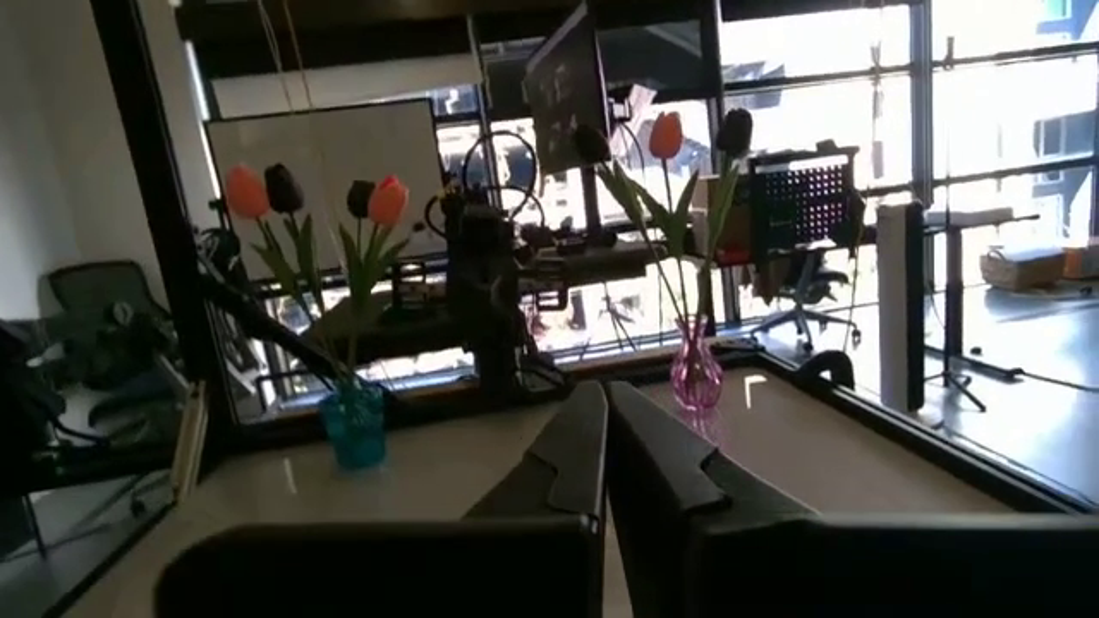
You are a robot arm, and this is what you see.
[request] In the wrist camera's frame, what's the left/right, up/down and forward/back translation from the dark tulip at column 284, row 189 to the pink tulip at column 246, row 194?
[reply] left 2.5 cm, then down 0.9 cm, then back 2.0 cm
[request] Which way along the image's horizontal axis does the blue vase need to go to meet the nearly black tulip at column 734, row 134? Reply with left or right.
[reply] right
[request] Does the width of the blue vase exceed 8 cm? Return a boolean.
[reply] false
